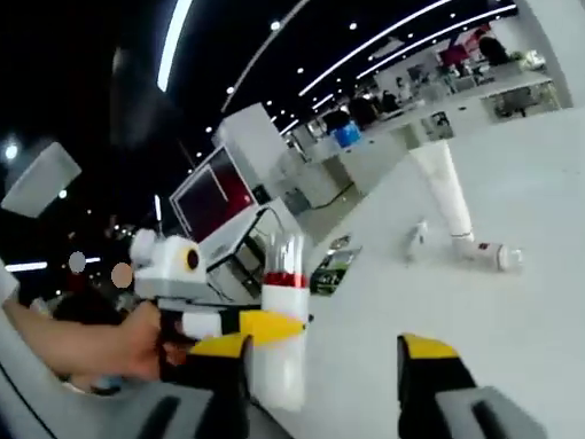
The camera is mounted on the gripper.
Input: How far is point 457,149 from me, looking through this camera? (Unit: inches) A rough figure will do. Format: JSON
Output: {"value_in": 28}
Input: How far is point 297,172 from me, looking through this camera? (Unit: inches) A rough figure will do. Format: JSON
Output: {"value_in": 158}
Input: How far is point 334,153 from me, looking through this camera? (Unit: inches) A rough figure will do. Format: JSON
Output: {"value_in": 131}
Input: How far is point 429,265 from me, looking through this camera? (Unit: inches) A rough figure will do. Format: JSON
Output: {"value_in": 14}
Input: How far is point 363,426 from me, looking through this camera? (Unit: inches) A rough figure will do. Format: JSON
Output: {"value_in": 7}
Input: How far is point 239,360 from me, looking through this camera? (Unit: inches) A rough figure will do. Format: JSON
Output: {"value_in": 3}
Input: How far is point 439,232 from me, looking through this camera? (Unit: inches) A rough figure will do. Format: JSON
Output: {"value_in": 16}
